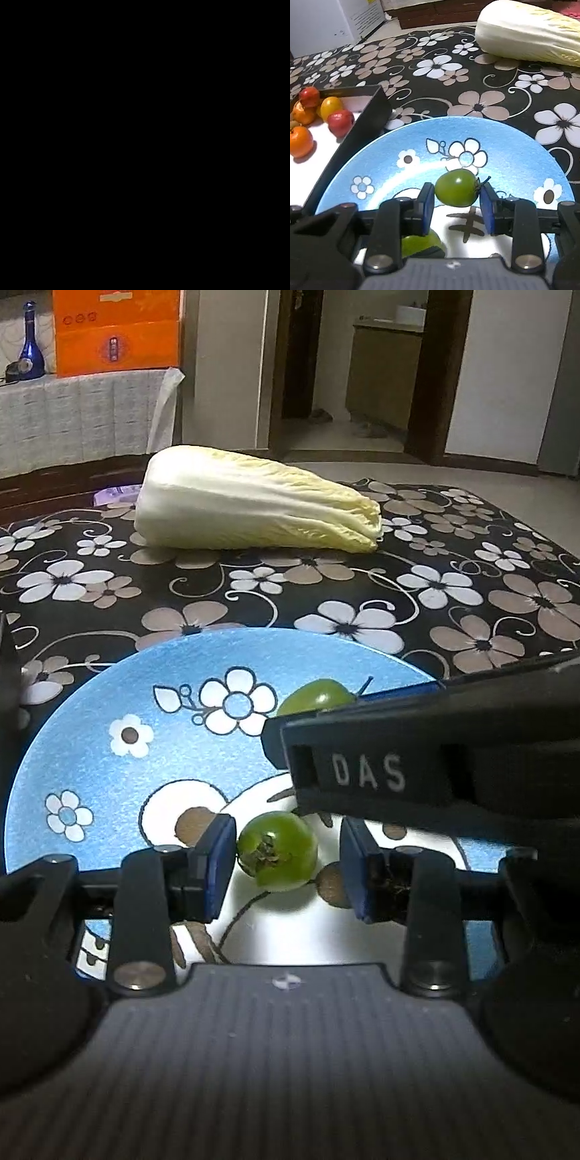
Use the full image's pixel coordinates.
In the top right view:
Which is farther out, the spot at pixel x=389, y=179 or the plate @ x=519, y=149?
the spot at pixel x=389, y=179
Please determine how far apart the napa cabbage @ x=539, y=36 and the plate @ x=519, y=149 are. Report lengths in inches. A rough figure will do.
about 7 inches
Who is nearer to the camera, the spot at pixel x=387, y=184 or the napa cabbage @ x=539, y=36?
the spot at pixel x=387, y=184
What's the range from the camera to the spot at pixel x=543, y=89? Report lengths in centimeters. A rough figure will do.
about 29 centimeters
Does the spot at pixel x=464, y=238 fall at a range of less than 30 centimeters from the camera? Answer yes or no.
yes
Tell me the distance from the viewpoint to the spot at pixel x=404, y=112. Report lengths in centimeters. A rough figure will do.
about 32 centimeters
